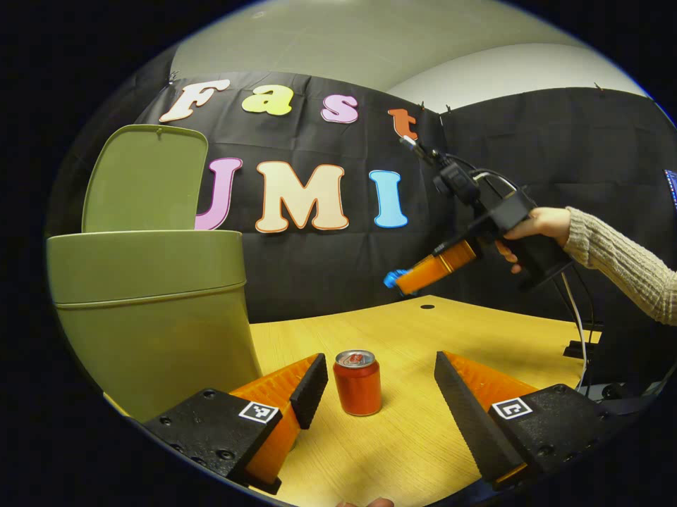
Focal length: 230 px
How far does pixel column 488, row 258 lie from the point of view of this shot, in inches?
About 32.2 inches.

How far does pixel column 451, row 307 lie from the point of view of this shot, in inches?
About 28.3 inches.

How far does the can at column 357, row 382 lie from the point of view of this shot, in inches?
About 8.0 inches.

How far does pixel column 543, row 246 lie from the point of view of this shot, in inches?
About 7.0 inches.

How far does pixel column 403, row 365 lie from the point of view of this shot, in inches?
About 14.1 inches.

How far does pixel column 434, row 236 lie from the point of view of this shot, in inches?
About 37.6 inches.

